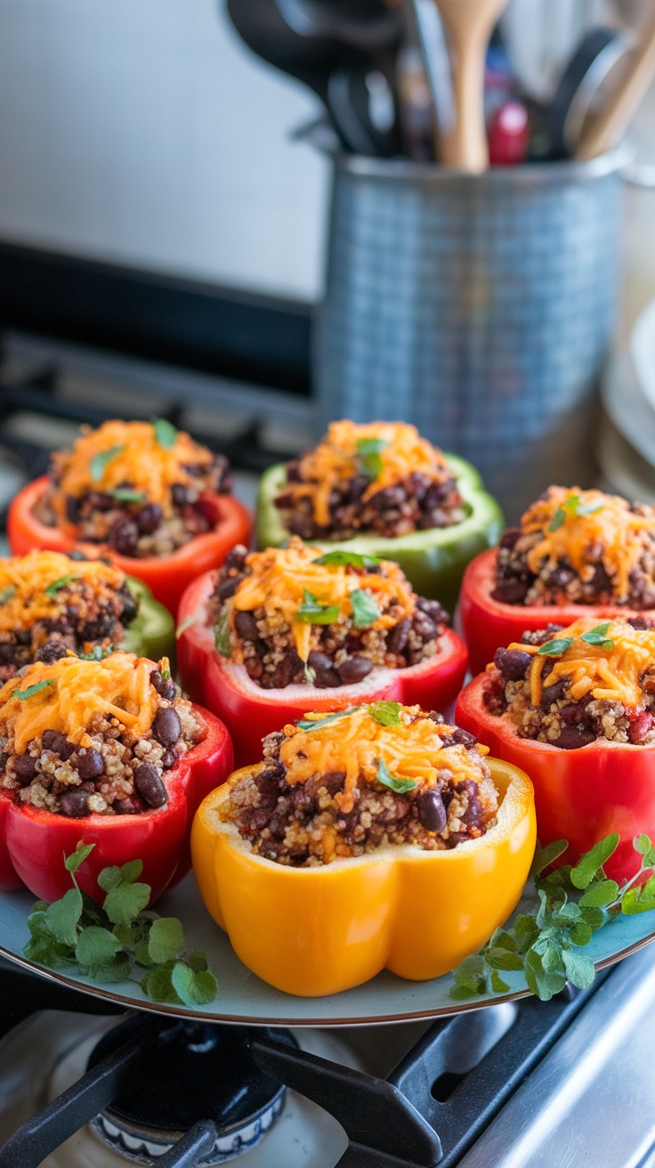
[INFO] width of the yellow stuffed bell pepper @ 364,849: 0.089 m
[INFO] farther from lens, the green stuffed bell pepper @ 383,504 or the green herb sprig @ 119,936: the green stuffed bell pepper
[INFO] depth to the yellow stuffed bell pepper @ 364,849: 0.509 m
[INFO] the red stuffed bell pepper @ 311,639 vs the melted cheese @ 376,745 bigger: the red stuffed bell pepper
